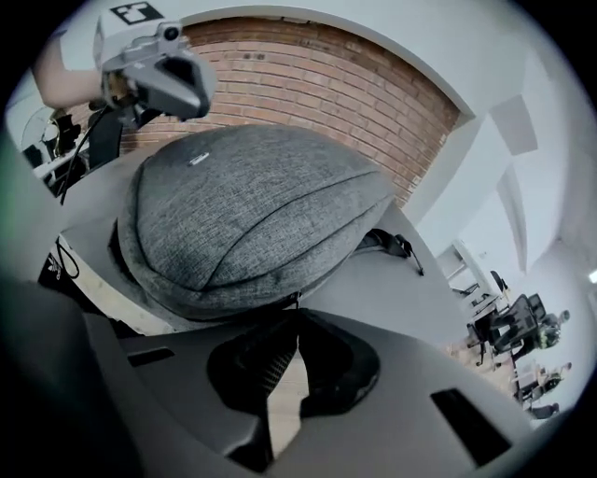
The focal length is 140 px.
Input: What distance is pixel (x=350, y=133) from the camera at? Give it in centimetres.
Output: 58.1 cm
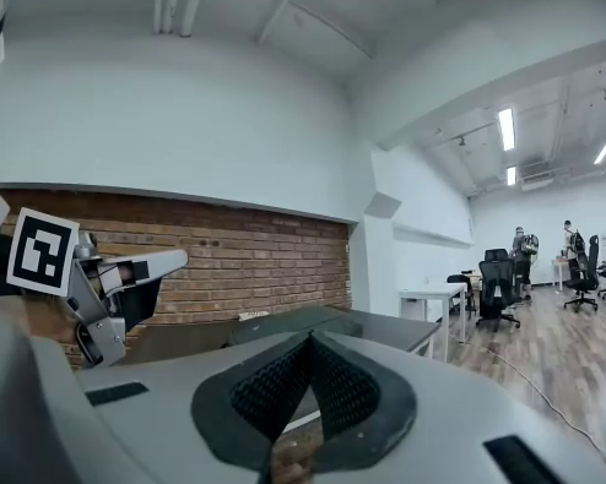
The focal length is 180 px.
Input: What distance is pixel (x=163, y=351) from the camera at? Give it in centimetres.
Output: 52.2 cm
